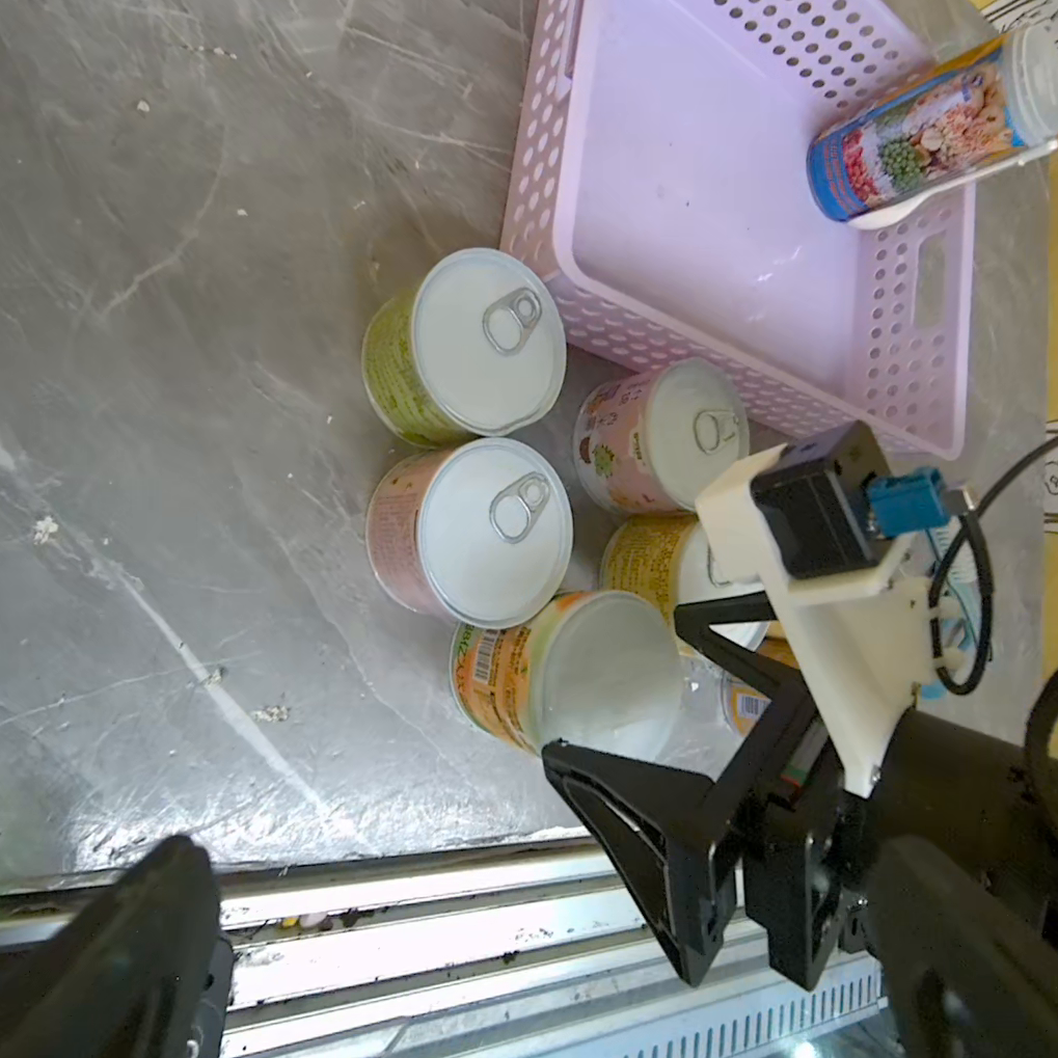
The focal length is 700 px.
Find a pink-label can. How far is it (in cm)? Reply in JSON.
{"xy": [481, 534], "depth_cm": 29.1}
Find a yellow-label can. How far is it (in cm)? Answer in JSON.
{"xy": [647, 553], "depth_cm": 37.0}
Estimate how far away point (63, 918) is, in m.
0.253
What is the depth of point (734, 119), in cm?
48.2
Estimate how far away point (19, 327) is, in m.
0.257
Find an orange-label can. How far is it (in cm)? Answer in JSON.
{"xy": [569, 671], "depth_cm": 28.4}
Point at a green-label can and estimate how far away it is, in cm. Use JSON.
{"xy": [465, 348], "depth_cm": 29.2}
